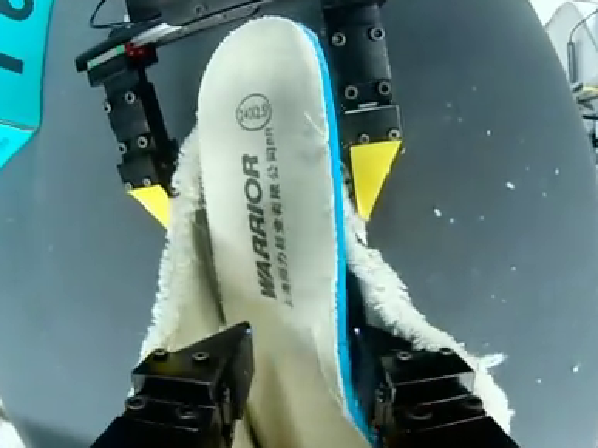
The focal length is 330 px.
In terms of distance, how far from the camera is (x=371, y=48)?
10.1cm

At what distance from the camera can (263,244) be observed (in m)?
0.108

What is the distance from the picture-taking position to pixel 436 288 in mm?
152

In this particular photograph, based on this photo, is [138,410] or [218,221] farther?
[218,221]

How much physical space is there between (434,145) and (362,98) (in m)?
0.060

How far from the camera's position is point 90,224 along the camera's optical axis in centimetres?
19.1

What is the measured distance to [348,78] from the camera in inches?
4.21

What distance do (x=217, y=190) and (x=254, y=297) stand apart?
0.132 ft

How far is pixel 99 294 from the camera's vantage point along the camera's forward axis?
0.632ft

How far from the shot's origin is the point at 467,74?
142mm

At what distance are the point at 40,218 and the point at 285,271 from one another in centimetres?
22.6

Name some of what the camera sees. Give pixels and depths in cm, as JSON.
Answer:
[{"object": "cream insole", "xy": [269, 108], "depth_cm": 9.4}]

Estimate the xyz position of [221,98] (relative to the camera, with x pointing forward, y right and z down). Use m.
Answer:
(0.100, -0.026, -0.041)

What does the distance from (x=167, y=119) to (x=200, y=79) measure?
30 mm

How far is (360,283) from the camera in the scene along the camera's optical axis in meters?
0.103

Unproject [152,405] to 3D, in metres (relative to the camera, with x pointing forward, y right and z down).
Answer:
(0.066, -0.036, 0.045)

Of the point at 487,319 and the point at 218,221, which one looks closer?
the point at 218,221

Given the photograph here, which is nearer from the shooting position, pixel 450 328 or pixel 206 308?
pixel 206 308
